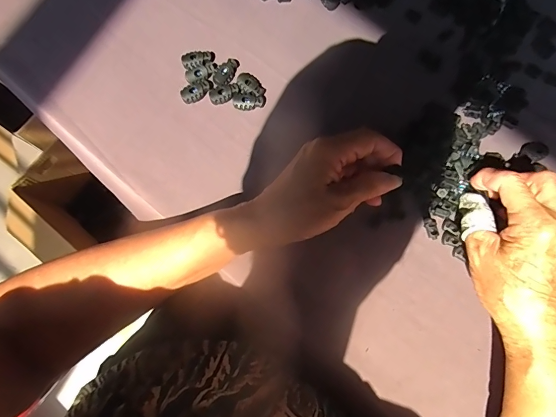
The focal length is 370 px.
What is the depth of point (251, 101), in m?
0.349
